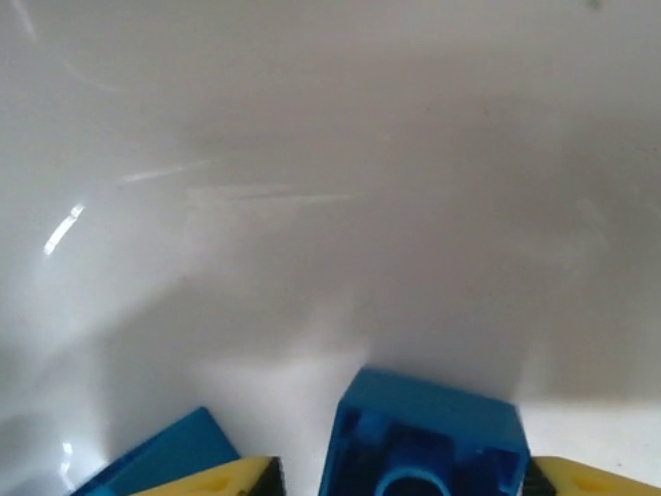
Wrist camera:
Operator: What direction, left or right, puts the gripper in line with the white container @ (531,177)? Tell me briefly.
Robot: I'd say right.
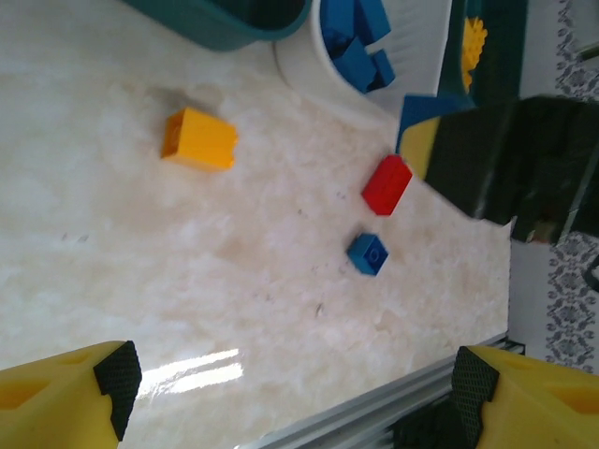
Operator: What direction, left or right, puts the gripper in line with the small blue brick @ (367,252)? Tell me briefly.
Robot: I'd say right.
